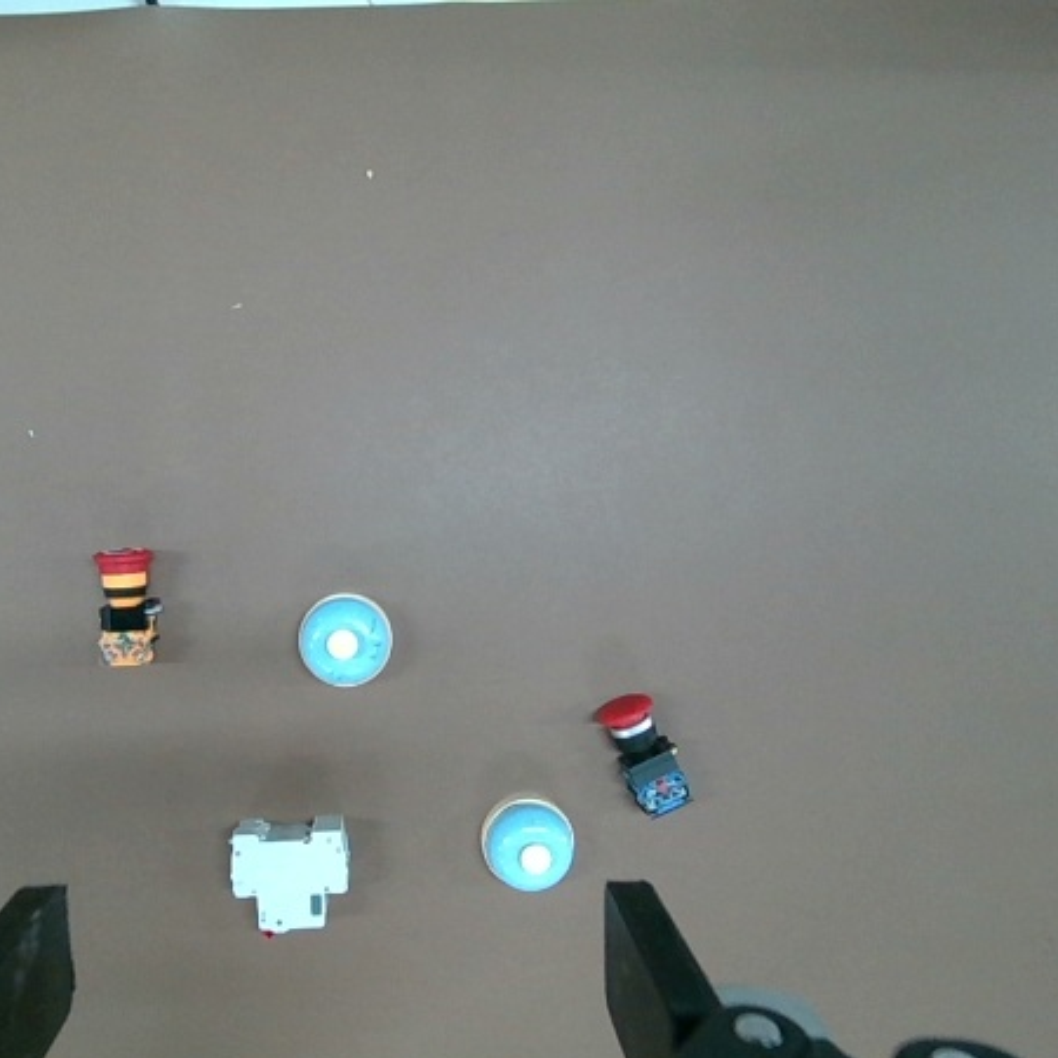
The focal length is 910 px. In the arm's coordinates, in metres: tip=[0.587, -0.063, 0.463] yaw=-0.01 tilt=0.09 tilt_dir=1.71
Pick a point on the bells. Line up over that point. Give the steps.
Bells: pixel (342, 640)
Where the gripper would land: (382, 640)
Error right in the picture ≈ -0.025 m
Error up in the picture ≈ 0.002 m
Picture right, in the arm's axes = (cos(yaw), sin(yaw)) = (cos(-0.01), sin(-0.01)) = (1.000, -0.010)
Picture up, in the arm's axes = (-sin(yaw), cos(yaw)) = (0.010, 1.000)
Move = error right × picture right + error up × picture up = -0.025 × (1.000, -0.010) + 0.002 × (0.010, 1.000) = (-0.025, 0.002) m
New position = tip + move = (0.587, -0.063) + (-0.025, 0.002) = (0.562, -0.061) m
Distance to move = √((-0.025)² + 0.002²) = 0.025 m
Lined up before the move (within 0.02 m)? 0.025 ≥ 0.02, so no
